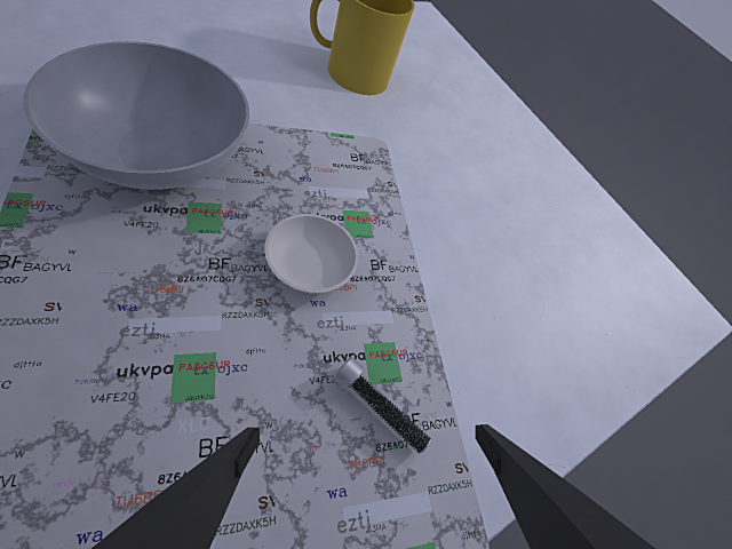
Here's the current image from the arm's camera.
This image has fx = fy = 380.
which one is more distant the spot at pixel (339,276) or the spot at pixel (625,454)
the spot at pixel (625,454)
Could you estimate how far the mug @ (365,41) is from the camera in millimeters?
471 millimeters
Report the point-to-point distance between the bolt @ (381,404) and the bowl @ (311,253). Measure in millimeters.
155 millimeters
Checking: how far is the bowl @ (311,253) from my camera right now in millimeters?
370 millimeters
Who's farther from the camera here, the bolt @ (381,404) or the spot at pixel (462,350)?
the spot at pixel (462,350)
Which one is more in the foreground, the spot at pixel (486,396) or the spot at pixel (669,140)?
the spot at pixel (486,396)
